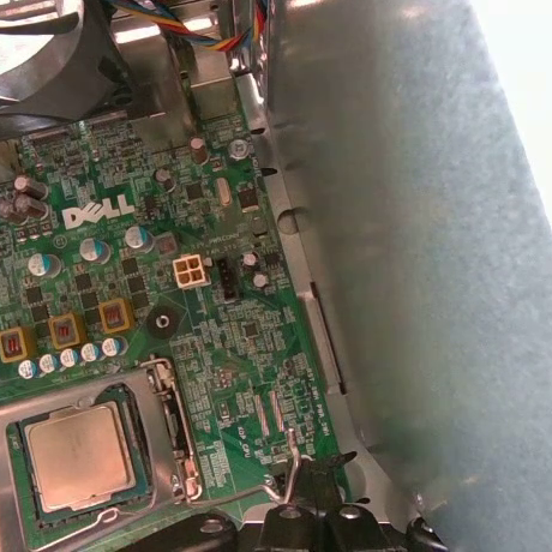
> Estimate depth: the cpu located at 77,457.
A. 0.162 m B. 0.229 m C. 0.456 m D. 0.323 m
A
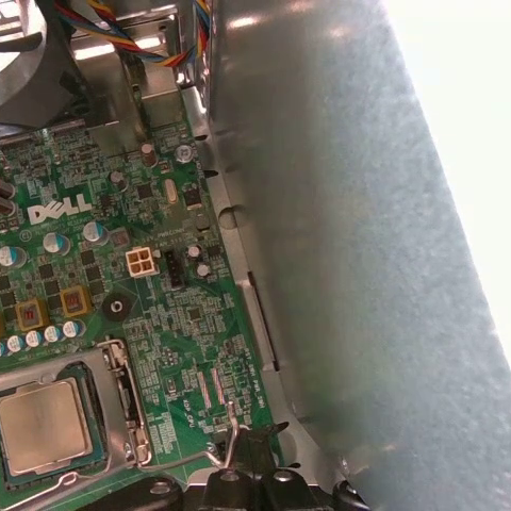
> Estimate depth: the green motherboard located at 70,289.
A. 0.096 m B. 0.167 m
B
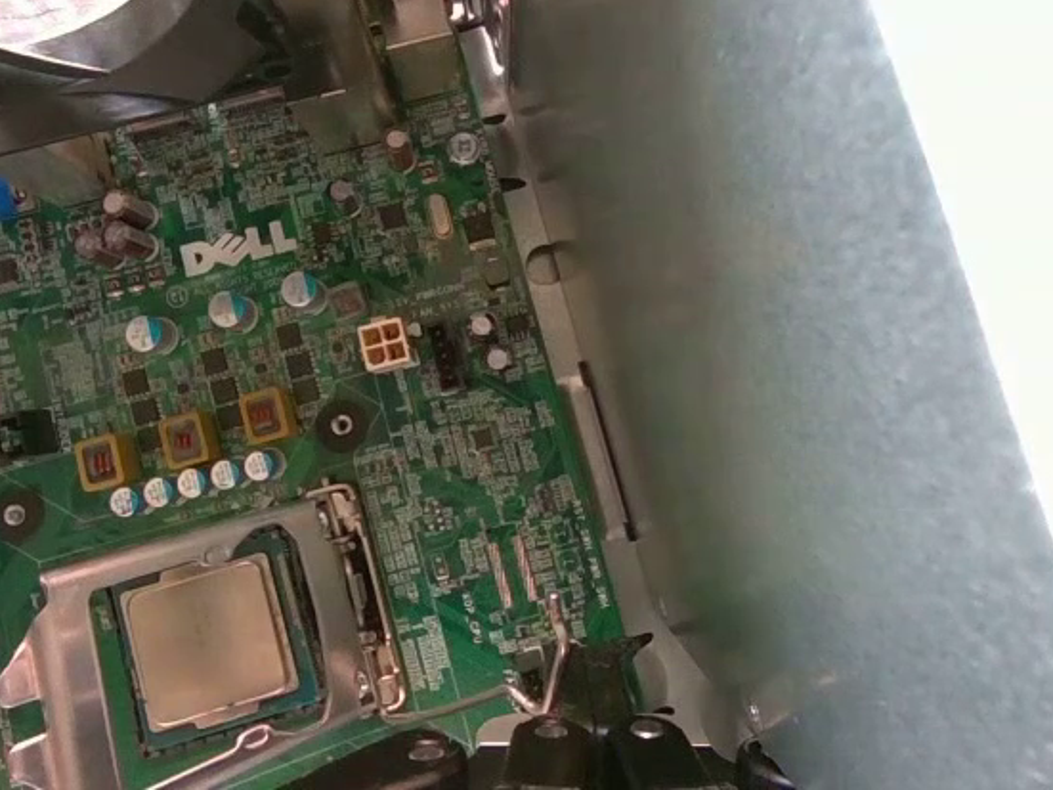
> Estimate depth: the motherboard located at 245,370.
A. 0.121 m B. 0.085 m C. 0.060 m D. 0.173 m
D
